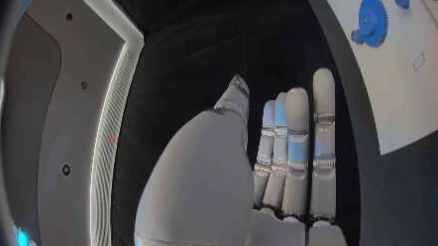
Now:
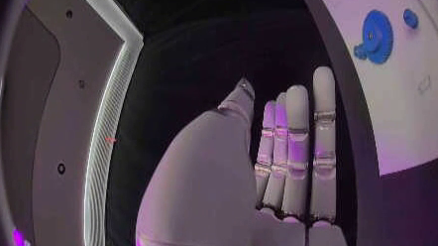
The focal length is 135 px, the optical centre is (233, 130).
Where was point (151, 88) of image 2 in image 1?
[153, 86]
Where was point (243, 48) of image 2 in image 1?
[243, 41]
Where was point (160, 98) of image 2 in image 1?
[162, 95]
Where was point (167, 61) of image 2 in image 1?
[169, 58]
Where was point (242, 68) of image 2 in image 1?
[242, 65]
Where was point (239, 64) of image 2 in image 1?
[240, 58]
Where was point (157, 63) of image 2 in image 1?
[158, 62]
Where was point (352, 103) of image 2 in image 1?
[352, 90]
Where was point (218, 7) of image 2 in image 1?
[217, 2]
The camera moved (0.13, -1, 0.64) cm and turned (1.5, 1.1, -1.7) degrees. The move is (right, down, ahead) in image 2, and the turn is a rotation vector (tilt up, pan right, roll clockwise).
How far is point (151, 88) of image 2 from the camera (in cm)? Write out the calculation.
In image 1: (153, 86)
Lens distortion: too large to triangulate
Depth by eye ~ 96.7 cm
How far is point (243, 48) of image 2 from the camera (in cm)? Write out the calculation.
In image 1: (243, 41)
Lens distortion: too large to triangulate
Depth by eye ~ 69.3 cm
